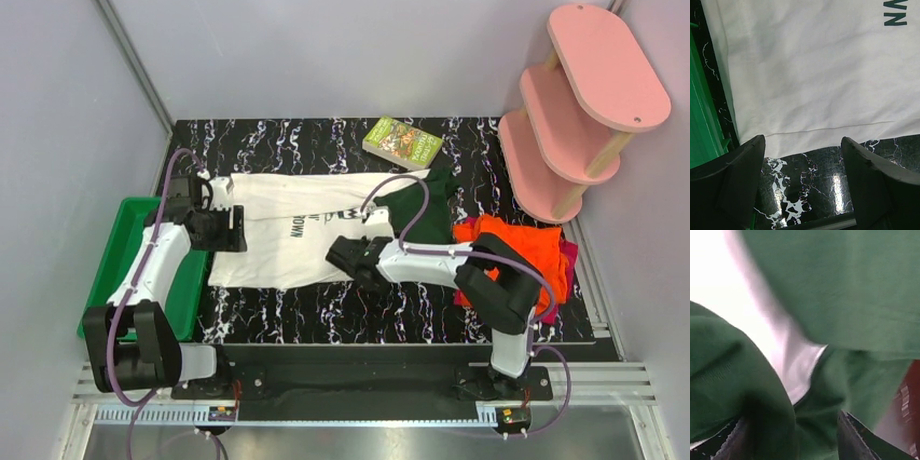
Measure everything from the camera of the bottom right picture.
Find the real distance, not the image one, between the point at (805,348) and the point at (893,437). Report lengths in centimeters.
9 centimeters.

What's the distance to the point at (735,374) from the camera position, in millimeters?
129 millimeters.

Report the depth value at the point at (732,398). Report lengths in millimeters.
132 millimeters.

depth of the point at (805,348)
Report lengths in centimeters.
18 centimeters.

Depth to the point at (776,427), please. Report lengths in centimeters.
14 centimeters.

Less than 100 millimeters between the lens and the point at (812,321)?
No.

